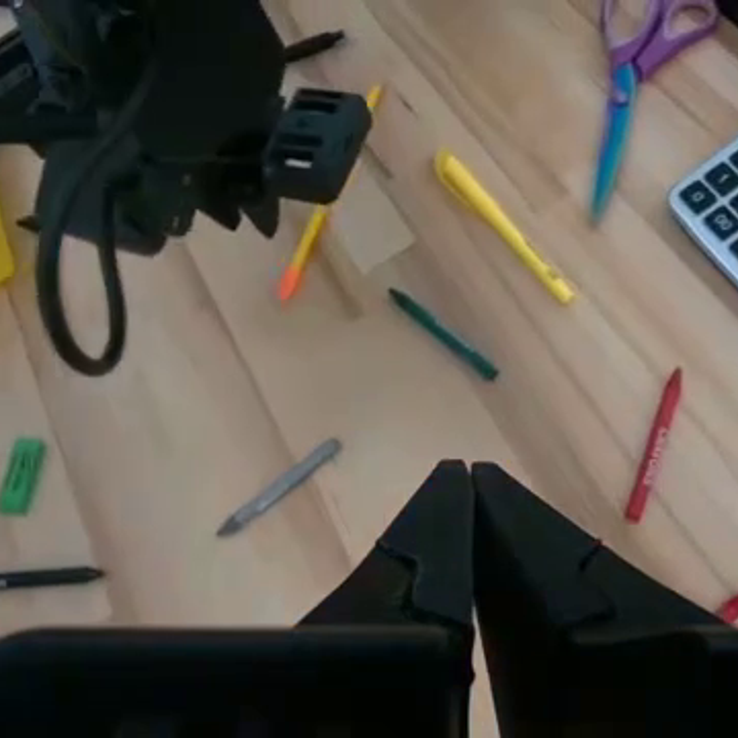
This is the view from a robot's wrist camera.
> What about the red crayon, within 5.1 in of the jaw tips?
No.
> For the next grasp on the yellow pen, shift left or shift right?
Compared with the jaws, the yellow pen is off to the right.
